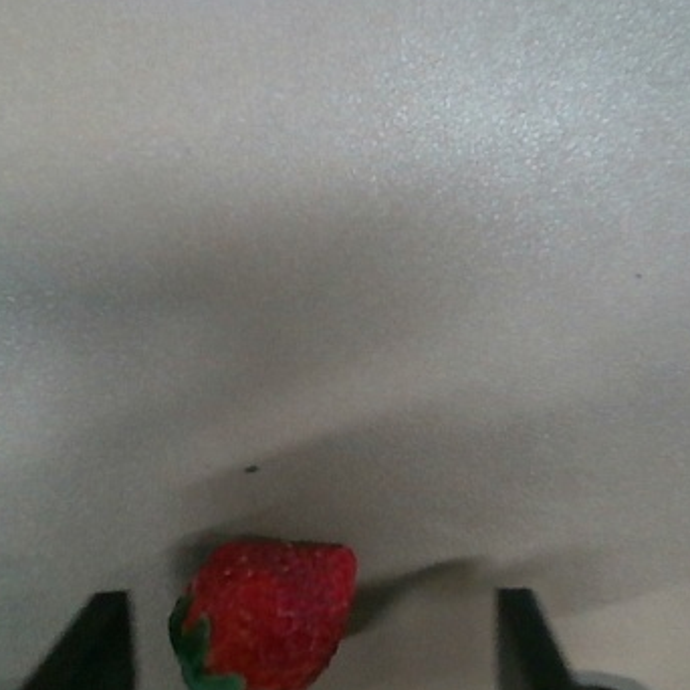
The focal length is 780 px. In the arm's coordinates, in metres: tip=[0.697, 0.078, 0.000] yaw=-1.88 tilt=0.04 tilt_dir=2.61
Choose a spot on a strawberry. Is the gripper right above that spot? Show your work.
Strawberry: at (261, 620)
Spot straight below the gripper: (314, 616)
Gap right in the picture ~ -0.009 m
Gap up in the picture ~ 0.008 m
Picture right, in the arm's axes = (cos(yaw), sin(yaw)) = (cos(-1.88), sin(-1.88)) = (-0.304, -0.953)
Picture up, in the arm's axes = (-sin(yaw), cos(yaw)) = (0.953, -0.304)
Move = gap right * picture right + gap up * picture up = -0.009 * (-0.304, -0.953) + 0.008 * (0.953, -0.304) = (0.010, 0.006) m
Target = tip + move = (0.697, 0.078) + (0.010, 0.006) = (0.707, 0.084) m
Length of the move = sqrt(0.010**2 + 0.006**2) = 0.012 m
Lined up (within 0.02 m)? 0.012 < 0.02, so yes
